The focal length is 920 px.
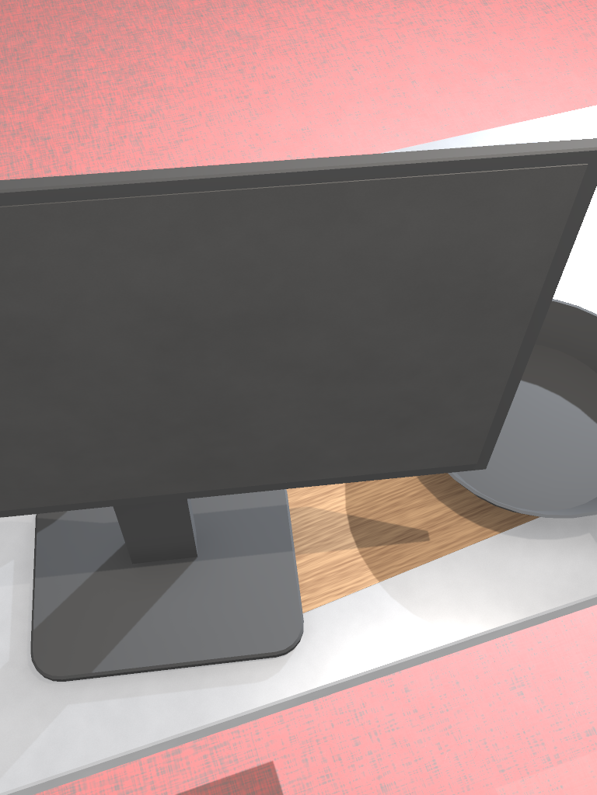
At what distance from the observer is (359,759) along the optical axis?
154.2 centimetres

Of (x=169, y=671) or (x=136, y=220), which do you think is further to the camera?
(x=169, y=671)

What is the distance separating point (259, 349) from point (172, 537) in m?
0.270

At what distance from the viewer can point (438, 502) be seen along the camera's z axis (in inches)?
32.41

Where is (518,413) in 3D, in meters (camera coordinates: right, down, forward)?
(0.209, 0.015, 0.872)

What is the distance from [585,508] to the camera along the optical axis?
79.4cm

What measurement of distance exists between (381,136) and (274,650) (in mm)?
1883

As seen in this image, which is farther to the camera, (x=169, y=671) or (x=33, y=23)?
(x=33, y=23)

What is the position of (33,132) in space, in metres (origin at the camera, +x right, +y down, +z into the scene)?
(-0.681, -0.683, 2.369)

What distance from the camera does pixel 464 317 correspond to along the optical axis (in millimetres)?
523

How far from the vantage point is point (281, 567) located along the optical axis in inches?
30.56

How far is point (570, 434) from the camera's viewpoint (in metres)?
0.860

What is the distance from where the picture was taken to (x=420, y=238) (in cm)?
46.3

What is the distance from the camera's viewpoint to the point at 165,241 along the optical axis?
1.453 ft

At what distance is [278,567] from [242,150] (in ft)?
5.760

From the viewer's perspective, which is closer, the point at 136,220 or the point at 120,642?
the point at 136,220

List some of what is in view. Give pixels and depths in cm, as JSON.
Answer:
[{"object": "monitor", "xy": [252, 372], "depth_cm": 54.3}]

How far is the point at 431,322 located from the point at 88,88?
219.3cm
